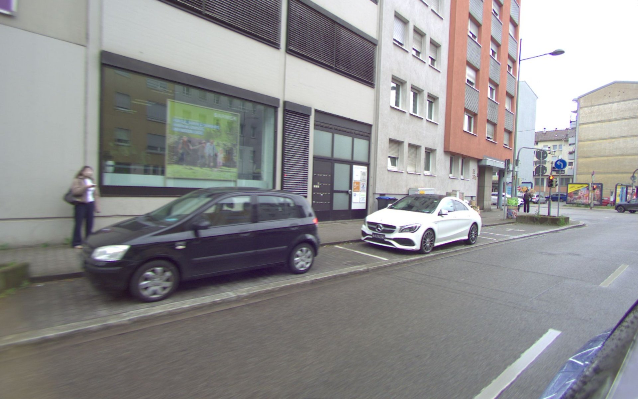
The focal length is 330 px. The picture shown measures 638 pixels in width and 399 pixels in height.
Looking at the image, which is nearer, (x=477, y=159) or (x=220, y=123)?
(x=220, y=123)

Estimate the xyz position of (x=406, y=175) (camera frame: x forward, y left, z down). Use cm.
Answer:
(1589, -444, -95)

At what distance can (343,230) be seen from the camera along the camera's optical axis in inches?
416

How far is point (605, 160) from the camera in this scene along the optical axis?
55074 millimetres

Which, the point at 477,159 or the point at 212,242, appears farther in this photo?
the point at 477,159

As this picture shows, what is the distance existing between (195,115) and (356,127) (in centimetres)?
677

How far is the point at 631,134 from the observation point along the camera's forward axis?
52344mm

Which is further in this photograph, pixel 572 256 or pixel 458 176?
pixel 458 176

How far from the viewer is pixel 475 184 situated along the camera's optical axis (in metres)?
22.0

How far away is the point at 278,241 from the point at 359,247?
348cm

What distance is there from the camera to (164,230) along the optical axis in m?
4.42

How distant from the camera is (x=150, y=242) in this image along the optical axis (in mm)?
4293

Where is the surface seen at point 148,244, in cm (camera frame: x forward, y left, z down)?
(428, 216, 61)

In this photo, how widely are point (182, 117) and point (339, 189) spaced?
6.34 metres

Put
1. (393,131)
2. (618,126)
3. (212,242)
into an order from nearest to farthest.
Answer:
1. (212,242)
2. (393,131)
3. (618,126)

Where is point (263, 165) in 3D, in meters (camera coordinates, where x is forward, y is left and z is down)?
(10.92, 1.71, -0.96)

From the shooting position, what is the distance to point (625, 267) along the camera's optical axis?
23.1 feet

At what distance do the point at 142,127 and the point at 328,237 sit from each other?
939 cm

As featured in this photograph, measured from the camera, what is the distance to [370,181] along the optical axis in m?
14.2

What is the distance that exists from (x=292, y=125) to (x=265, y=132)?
5.18 ft

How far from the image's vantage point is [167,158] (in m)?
8.45

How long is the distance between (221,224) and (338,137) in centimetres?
849

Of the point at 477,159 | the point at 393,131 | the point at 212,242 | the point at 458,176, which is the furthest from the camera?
the point at 477,159
